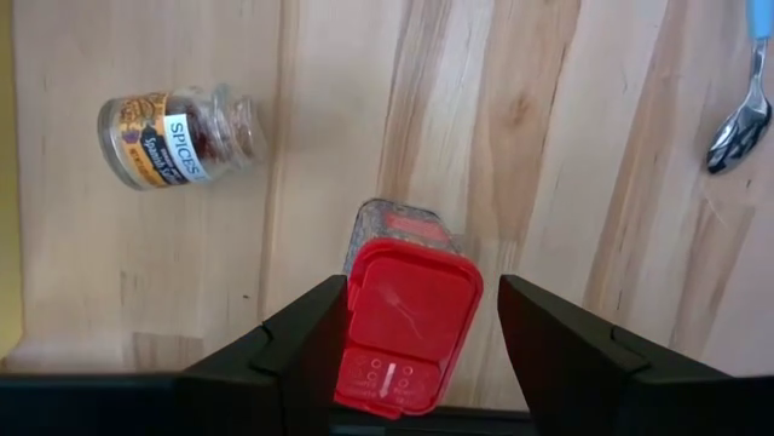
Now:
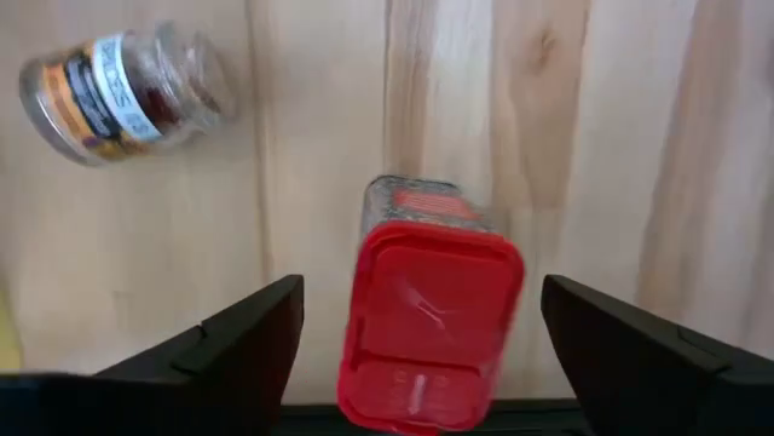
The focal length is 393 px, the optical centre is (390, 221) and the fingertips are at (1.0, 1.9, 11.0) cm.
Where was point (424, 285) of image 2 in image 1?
[402, 290]
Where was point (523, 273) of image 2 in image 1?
[482, 290]
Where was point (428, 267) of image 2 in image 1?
[407, 276]
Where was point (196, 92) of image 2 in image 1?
[238, 141]
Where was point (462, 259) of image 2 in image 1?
[434, 273]
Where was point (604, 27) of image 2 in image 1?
[569, 99]
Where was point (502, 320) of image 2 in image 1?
[461, 327]
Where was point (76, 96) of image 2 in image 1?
[144, 136]
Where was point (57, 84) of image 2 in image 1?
[130, 124]
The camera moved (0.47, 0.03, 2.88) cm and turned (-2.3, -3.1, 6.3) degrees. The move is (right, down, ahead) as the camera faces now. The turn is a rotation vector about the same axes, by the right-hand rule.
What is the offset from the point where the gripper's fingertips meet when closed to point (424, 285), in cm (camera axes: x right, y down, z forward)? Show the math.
Match in image 1: (402, 290)
Lens distortion: small
Without the rotation = (402, 290) rotated by (2.3, 3.1, -6.3) degrees = (430, 271)
Parallax in y = 271 - 285 = -14 px
Pixels from centre = 271 - 221 = 50 px
Depth = (focal length * move down - pixels from centre * move ahead) / parallax = (393 * 0.03 - 50 * 2.88) / (-14) = (11.79 - 144) / (-14) = -132.21 / (-14) = 9.4 cm
Right of the camera = (x - centre x) * depth / focal length = (424 - 390) * 9.4 / 393 = 0.8 cm
Down from the camera = (y - centre y) * depth / focal length = (285 - 221) * 9.4 / 393 = 1.5 cm
Offset = (right, down, depth) - fingertips = (0.8, 1.5, 9.4) - (1.0, 1.9, 11.0) = (-0.2, -0.4, -1.6) cm
If I closed now, would that point be between the fingertips? yes
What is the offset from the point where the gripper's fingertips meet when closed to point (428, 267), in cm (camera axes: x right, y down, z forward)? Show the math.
Match in image 1: (407, 276)
Lens distortion: small
Without the rotation = (407, 276) rotated by (2.3, 3.1, -6.3) degrees = (433, 257)
Parallax in y = 257 - 267 = -10 px
Pixels from centre = 257 - 221 = 36 px
Depth = (focal length * move down - pixels from centre * move ahead) / parallax = (393 * 0.03 - 36 * 2.88) / (-10) = (11.79 - 103.68) / (-10) = -91.89 / (-10) = 9.2 cm
Right of the camera = (x - centre x) * depth / focal length = (428 - 390) * 9.2 / 393 = 0.9 cm
Down from the camera = (y - centre y) * depth / focal length = (267 - 221) * 9.2 / 393 = 1.1 cm
Offset = (right, down, depth) - fingertips = (0.9, 1.1, 9.2) - (1.0, 1.9, 11.0) = (-0.1, -0.8, -1.8) cm
If I closed now, would that point be between the fingertips? maybe
